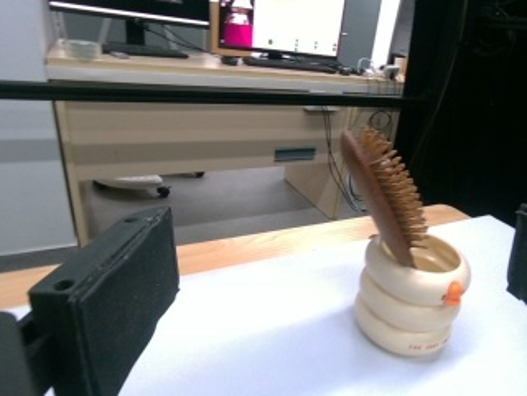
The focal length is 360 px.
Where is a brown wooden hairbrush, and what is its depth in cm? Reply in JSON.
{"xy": [381, 177], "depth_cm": 28.3}
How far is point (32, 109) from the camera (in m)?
1.114
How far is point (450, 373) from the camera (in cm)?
34.3
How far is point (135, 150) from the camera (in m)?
1.352
